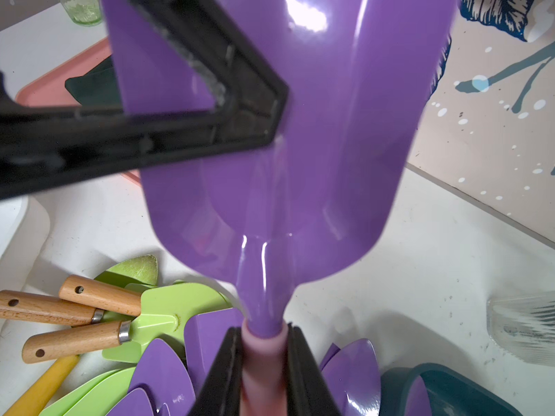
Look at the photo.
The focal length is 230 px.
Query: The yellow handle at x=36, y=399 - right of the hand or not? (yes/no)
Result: No
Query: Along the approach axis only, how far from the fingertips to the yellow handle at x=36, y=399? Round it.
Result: 0.05 m or so.
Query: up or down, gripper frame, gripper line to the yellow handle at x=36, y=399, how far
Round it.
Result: Target offset 0.15 m down.
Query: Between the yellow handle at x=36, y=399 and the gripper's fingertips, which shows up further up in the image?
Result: In the image, the gripper's fingertips appear further up.
